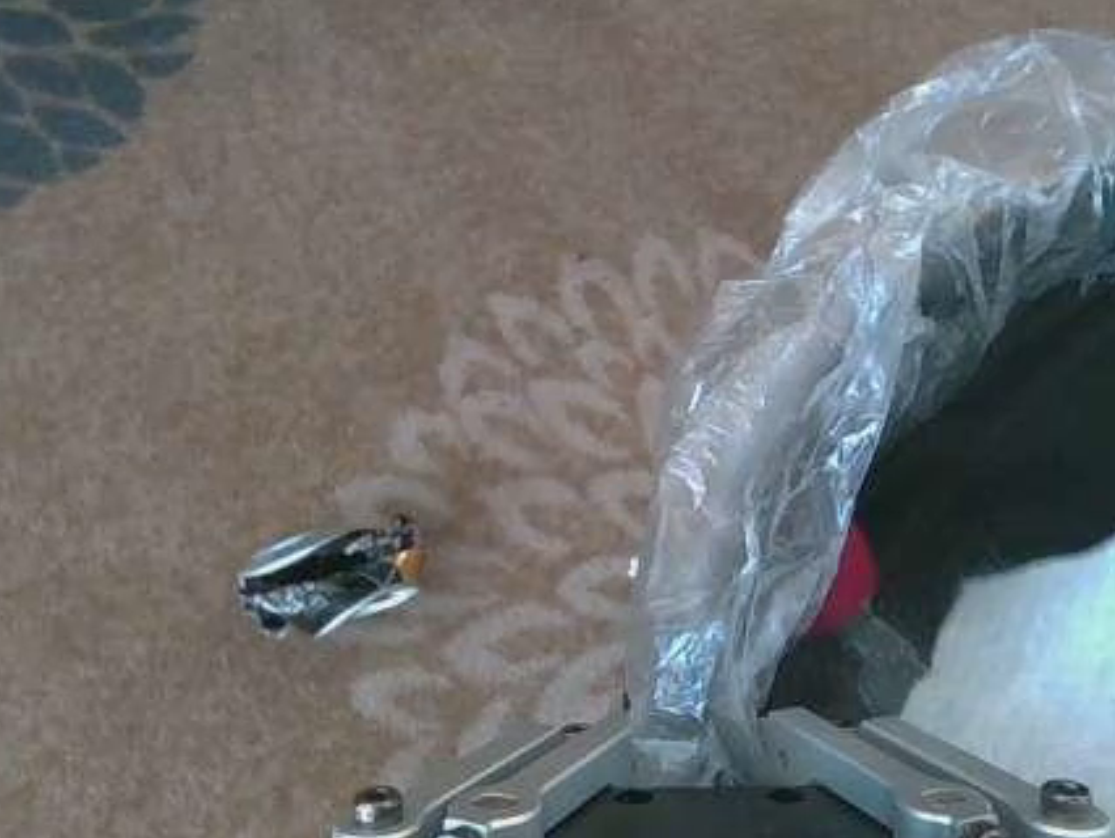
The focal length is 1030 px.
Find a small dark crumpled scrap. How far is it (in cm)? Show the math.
Pixel: (328, 580)
Edges: (240, 597), (421, 565)
Size in pixels = √((421 - 240)² + (597 - 565)²) = 184 px
Physical size ≈ 7.8 cm
Depth = focal length · physical size / size in pixels = 1030 · 7.8 / 184 = 43.7 cm
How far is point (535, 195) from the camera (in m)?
0.609
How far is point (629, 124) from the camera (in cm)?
64.1
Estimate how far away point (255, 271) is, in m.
0.560
